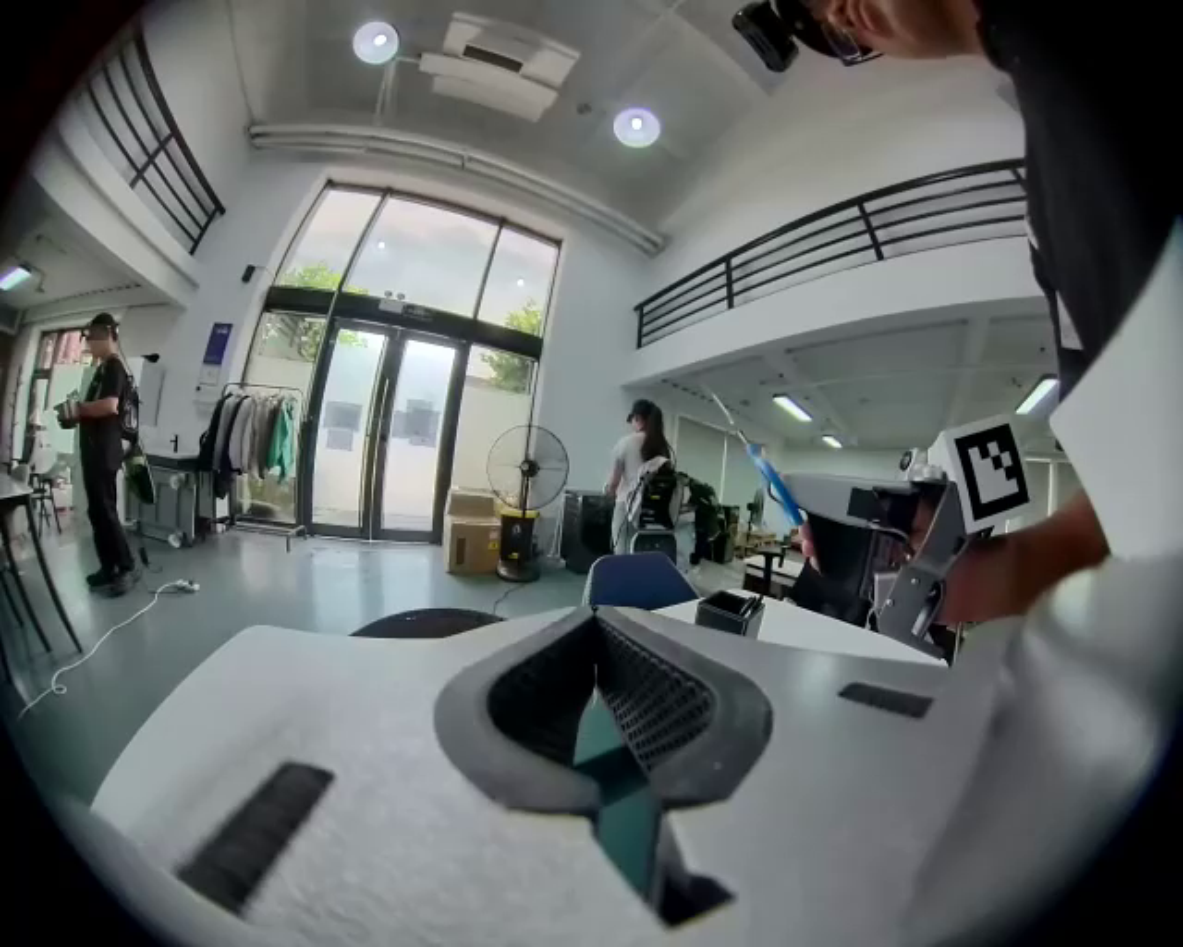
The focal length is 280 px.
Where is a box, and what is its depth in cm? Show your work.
Pixel: (470, 537)
Edges: (444, 545), (500, 545)
Span in pixels = 500 - 444 = 56 px
Physical span ≈ 53.5 cm
Distance = focal length · physical span / span in pixels = 280 · 53.5 / 56 = 267.5 cm
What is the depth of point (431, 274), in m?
2.869
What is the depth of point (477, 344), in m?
3.246
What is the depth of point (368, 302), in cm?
247.5
